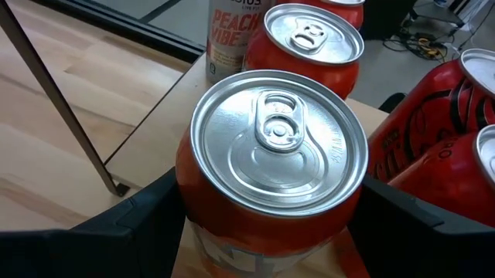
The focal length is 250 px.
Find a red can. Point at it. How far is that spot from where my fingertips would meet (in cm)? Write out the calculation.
Where the fingertips would meet: pixel (270, 179), depth ≈ 10.9 cm
Red can: pixel (270, 167), depth ≈ 7.1 cm
Forward = object depth - fingertip depth = 7.1 - 10.9 = -3.8 cm
Right of the fingertips ≈ -0.4 cm
Down from the fingertips ≈ -1.0 cm
Straight-line distance = √(forward² + right² + down²) = √((-3.8)² + (-0.4)² + (-1.0)²) = 3.9 cm
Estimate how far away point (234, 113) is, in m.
0.080
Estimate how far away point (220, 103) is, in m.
0.082
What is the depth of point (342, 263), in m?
0.175
